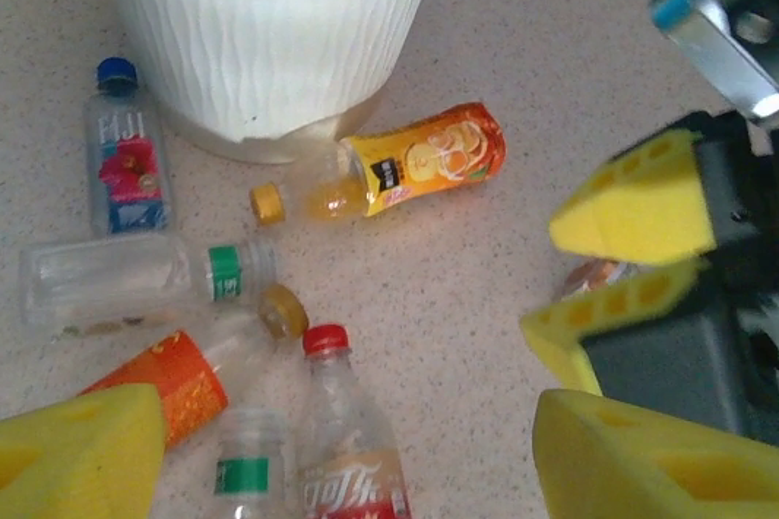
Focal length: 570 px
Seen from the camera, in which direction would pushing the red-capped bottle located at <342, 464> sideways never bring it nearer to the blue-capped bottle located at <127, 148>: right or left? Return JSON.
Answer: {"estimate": "right"}
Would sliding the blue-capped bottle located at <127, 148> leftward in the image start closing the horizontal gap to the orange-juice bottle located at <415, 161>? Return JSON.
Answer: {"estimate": "no"}
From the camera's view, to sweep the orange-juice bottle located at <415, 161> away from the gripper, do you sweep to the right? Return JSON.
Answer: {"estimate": "yes"}
